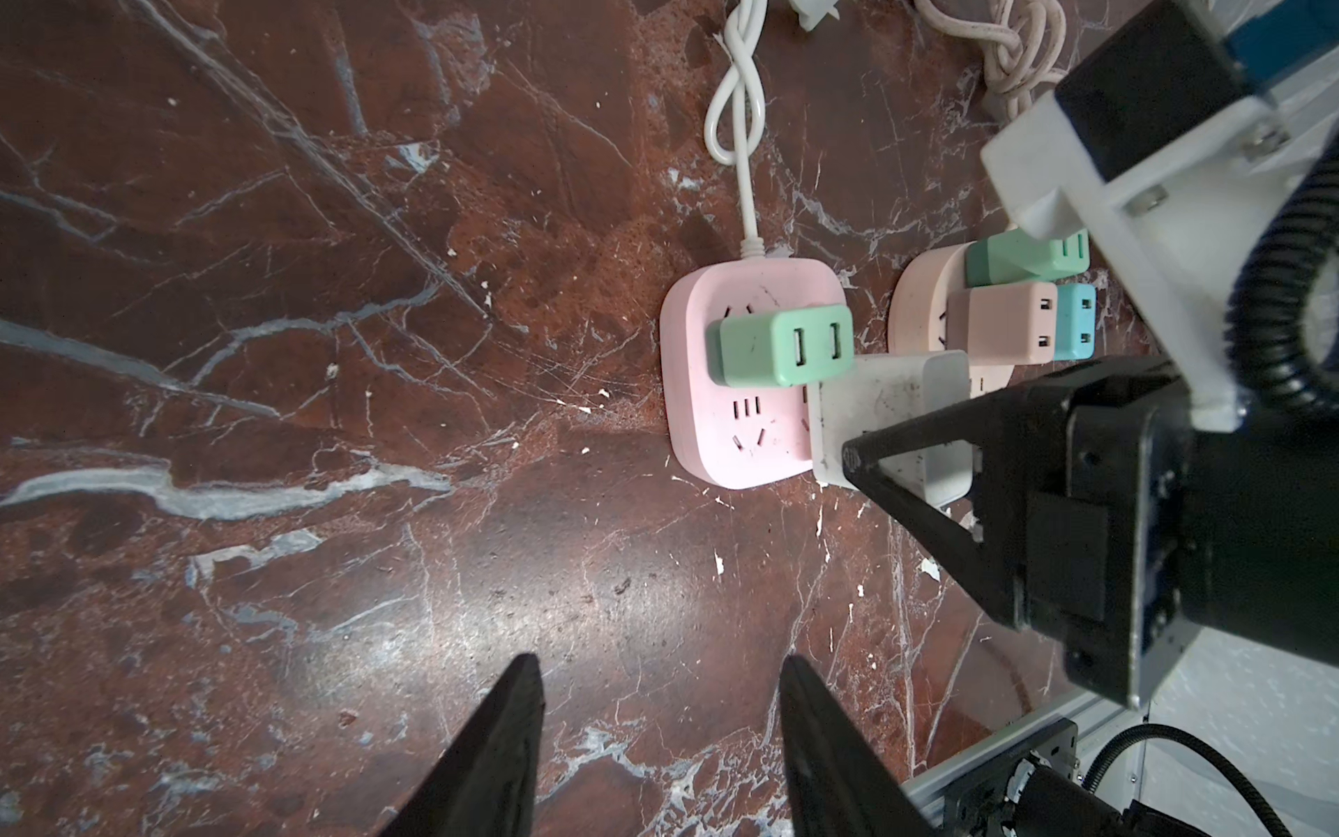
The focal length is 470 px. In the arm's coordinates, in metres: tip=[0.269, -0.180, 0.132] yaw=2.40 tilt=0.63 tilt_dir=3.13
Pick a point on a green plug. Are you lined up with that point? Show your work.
Green plug: at (792, 347)
Going straight down, the gripper lands at: (523, 527)
Error right in the image ≈ 0.081 m
Error up in the image ≈ 0.070 m
Image right, in the arm's axes = (cos(yaw), sin(yaw)) = (cos(2.40), sin(2.40)) = (-0.737, 0.675)
Image up, in the arm's axes = (-sin(yaw), cos(yaw)) = (-0.675, -0.737)
Move = error right × image right + error up × image up = 0.081 × (-0.737, 0.675) + 0.070 × (-0.675, -0.737) = (-0.107, 0.003) m
New position = tip + move = (0.269, -0.180) + (-0.107, 0.003) = (0.162, -0.177) m
Length of the move = √((-0.107)² + 0.003²) = 0.107 m
Lined up (within 0.02 m)? 0.107 ≥ 0.02, so no
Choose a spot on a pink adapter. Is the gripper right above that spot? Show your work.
Pink adapter: at (736, 431)
Going straight down, the gripper lands at: (523, 527)
Error right in the image ≈ 0.088 m
Error up in the image ≈ 0.039 m
Image right, in the arm's axes = (cos(yaw), sin(yaw)) = (cos(2.40), sin(2.40)) = (-0.737, 0.675)
Image up, in the arm's axes = (-sin(yaw), cos(yaw)) = (-0.675, -0.737)
Move = error right × image right + error up × image up = 0.088 × (-0.737, 0.675) + 0.039 × (-0.675, -0.737) = (-0.091, 0.031) m
New position = tip + move = (0.269, -0.180) + (-0.091, 0.031) = (0.178, -0.149) m
Length of the move = √((-0.091)² + 0.031²) = 0.096 m
Lined up (within 0.02 m)? 0.096 ≥ 0.02, so no
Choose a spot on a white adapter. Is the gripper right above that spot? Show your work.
White adapter: at (895, 388)
Going straight down, the gripper lands at: (523, 527)
Error right in the image ≈ 0.123 m
Error up in the image ≈ 0.056 m
Image right, in the arm's axes = (cos(yaw), sin(yaw)) = (cos(2.40), sin(2.40)) = (-0.737, 0.675)
Image up, in the arm's axes = (-sin(yaw), cos(yaw)) = (-0.675, -0.737)
Move = error right × image right + error up × image up = 0.123 × (-0.737, 0.675) + 0.056 × (-0.675, -0.737) = (-0.128, 0.042) m
New position = tip + move = (0.269, -0.180) + (-0.128, 0.042) = (0.141, -0.138) m
Length of the move = √((-0.128)² + 0.042²) = 0.135 m
Lined up (within 0.02 m)? 0.135 ≥ 0.02, so no
